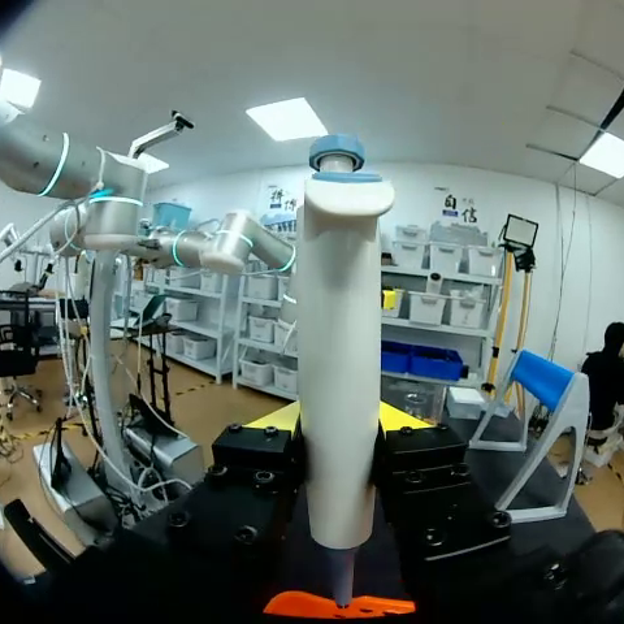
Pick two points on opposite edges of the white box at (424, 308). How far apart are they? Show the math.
Real span ~ 26.2 cm
Endpoints: (410, 306), (444, 311)
Span in pixels = sqrt((444 - 410)**2 + (311 - 306)**2) = 34 px
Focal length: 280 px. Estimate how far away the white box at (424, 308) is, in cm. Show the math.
Depth = focal length * real span / span in pixels = 280 * 26.2 / 34 = 215.8 cm
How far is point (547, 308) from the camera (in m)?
2.176
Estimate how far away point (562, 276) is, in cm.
209.0
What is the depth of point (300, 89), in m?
1.649
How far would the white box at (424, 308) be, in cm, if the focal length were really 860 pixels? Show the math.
Depth = focal length * real span / span in pixels = 860 * 26.2 / 34 = 662.7 cm
